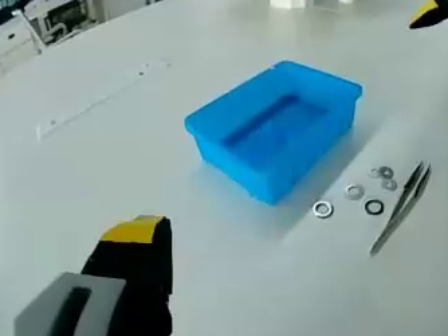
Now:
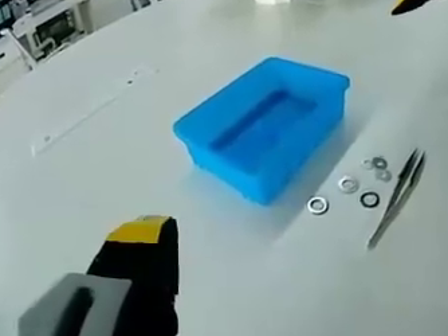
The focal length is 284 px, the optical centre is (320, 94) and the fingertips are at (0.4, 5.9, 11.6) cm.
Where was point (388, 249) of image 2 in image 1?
[391, 255]
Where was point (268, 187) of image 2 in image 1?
[276, 188]
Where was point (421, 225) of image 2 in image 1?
[424, 234]
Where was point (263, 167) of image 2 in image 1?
[272, 167]
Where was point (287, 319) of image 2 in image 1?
[287, 318]
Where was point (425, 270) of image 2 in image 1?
[426, 278]
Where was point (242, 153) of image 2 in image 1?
[251, 152]
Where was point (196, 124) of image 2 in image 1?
[207, 120]
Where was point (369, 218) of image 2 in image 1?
[373, 225]
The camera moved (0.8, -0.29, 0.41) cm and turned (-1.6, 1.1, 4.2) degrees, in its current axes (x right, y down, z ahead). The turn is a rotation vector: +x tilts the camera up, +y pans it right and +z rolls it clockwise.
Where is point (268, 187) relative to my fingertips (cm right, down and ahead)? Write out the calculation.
In image 1: (276, 188)
Lens distortion: small
Corrected for the turn = (276, 188) rotated by (1.6, -1.1, -4.2) degrees = (278, 183)
Disparity in x = 278 - 268 = 10 px
Pixels from centre = 278 - 320 = -42 px
Depth = (focal length · move right - pixels from centre · move ahead) / disparity = (284 · 0.8 - (-42) · 0.41) / 10 = (227.2 - (-17.22)) / 10 = 244.42 / 10 = 24.4 cm
Right of the camera ≈ -4.7 cm
Down from the camera ≈ 8.4 cm
From the fingertips = (right, down, depth) - fingertips = (-4.7, 8.4, 24.4) - (0.4, 5.9, 11.6) = (-5.1, 2.5, 12.8) cm
Between the fingers? no
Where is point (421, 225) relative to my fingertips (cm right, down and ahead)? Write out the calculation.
In image 1: (424, 234)
Lens distortion: too large to triangulate
Depth ≈ 21.9 cm
Right of the camera ≈ 8.9 cm
Down from the camera ≈ 11.5 cm
From the fingertips = (right, down, depth) - fingertips = (8.9, 11.5, 21.9) - (0.4, 5.9, 11.6) = (8.5, 5.6, 10.3) cm
Between the fingers? no
